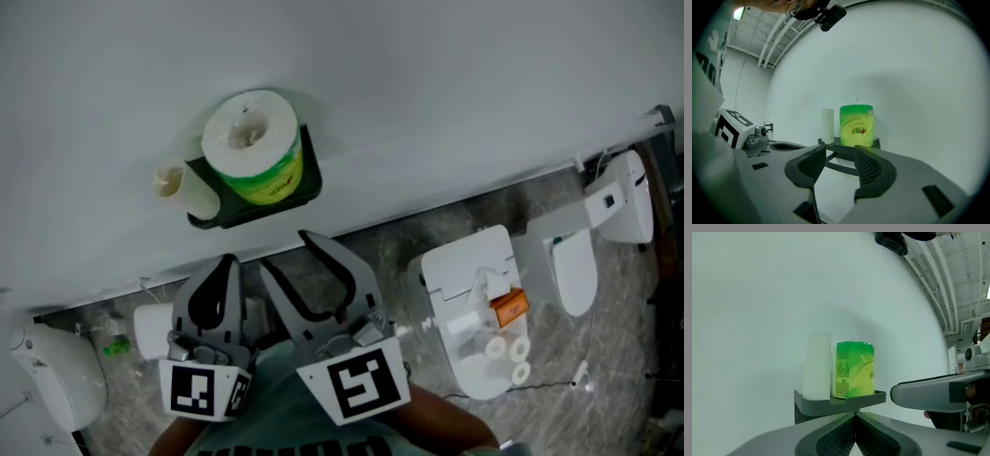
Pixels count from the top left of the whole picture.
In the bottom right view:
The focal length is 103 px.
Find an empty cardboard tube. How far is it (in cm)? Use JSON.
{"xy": [818, 364], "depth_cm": 13.4}
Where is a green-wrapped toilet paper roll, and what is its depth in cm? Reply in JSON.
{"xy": [855, 369], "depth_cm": 17.2}
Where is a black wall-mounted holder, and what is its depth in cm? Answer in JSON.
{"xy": [839, 402], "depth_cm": 14.2}
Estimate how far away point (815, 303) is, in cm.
21.7
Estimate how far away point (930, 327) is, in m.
0.910
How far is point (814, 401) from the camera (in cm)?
11.7
